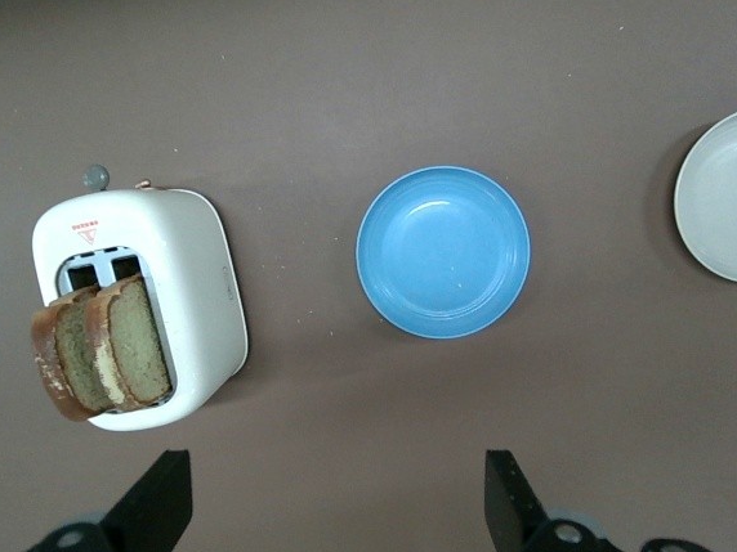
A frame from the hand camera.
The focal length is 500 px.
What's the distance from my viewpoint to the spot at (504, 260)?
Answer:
Close to 58.4 cm.
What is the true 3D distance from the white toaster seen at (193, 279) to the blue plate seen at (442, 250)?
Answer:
Approximately 28.0 cm.
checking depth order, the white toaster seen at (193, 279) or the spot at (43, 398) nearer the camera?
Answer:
That's the white toaster seen at (193, 279).
